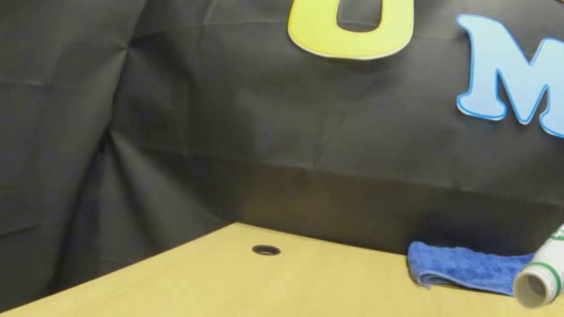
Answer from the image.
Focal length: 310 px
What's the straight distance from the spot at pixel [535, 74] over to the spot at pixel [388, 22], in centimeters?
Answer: Approx. 39.4 cm.
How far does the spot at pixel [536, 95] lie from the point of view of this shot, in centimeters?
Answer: Approx. 49.9 cm.
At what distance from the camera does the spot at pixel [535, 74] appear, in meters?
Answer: Approx. 0.500 m.
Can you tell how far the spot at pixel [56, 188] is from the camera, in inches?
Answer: Approx. 24.0 in.
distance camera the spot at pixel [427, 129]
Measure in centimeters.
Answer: Approx. 60.4 cm.
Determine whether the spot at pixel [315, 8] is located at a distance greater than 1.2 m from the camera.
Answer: No.
